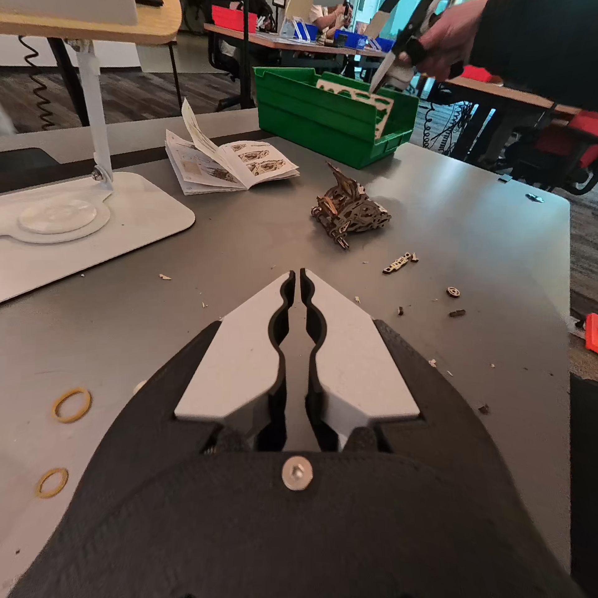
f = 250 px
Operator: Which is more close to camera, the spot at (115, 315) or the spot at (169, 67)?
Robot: Looks like the spot at (115, 315).
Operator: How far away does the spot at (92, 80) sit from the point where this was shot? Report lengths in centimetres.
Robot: About 22.0 cm.
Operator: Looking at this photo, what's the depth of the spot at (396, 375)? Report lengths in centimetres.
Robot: The spot at (396, 375) sits about 7.4 cm away.
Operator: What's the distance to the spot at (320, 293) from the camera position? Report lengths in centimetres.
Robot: Close to 11.1 cm.
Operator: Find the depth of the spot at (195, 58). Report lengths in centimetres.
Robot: Looks like 431.6 cm.
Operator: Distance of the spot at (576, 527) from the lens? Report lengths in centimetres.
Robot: Somewhere near 15.1 cm.
